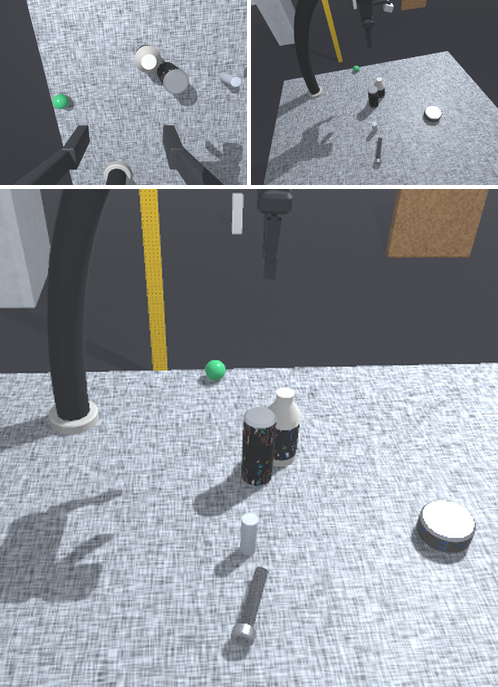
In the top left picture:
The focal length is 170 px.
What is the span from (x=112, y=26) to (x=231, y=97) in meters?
0.390

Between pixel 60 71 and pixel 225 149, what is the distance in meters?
0.558

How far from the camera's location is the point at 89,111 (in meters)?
0.523

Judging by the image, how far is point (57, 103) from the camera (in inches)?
18.76

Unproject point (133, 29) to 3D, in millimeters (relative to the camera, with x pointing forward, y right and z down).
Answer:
(445, 26, -163)

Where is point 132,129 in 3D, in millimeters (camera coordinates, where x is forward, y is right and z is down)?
(529, 29, 116)

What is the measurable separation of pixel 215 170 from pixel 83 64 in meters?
0.545

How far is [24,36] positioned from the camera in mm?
1336

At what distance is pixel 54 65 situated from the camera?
0.491m

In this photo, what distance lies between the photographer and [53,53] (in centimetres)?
48.1

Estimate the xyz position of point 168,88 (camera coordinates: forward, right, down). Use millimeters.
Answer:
(345, 92, -9)

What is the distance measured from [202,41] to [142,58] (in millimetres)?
214

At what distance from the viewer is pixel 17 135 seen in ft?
5.247

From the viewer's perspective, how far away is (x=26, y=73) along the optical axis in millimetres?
1419

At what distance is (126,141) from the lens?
1.780 ft

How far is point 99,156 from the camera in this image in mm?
568

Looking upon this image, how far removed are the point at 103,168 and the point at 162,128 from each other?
24.5 centimetres

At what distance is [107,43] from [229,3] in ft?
1.058
